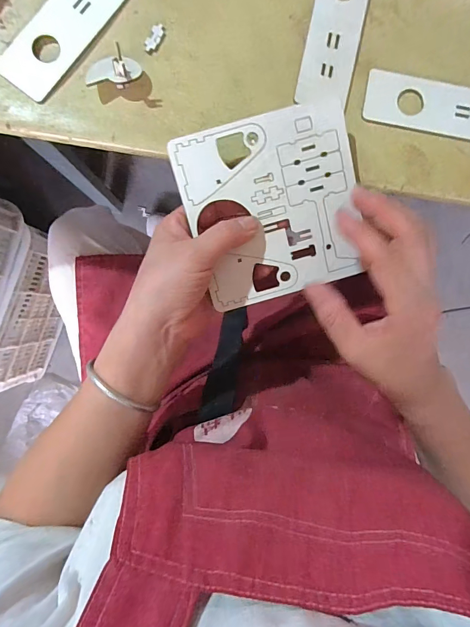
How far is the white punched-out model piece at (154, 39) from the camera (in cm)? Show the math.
Endpoints: (162, 24), (147, 53)
True span ≈ 2.8 cm
Span in pixels = √((162 - 147)² + (53 - 24)²) = 33 px
Focal length ≈ 360 px
Distance = focal length × true span / span in pixels = 360 × 2.8 / 33 = 30.5 cm
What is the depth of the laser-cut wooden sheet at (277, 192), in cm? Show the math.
Endpoints: (250, 117), (299, 290)
True span ≈ 15.0 cm
Span in pixels = √((299 - 250)² + (290 - 117)²) = 180 px
Distance = focal length × true span / span in pixels = 360 × 15.0 / 180 = 30.0 cm
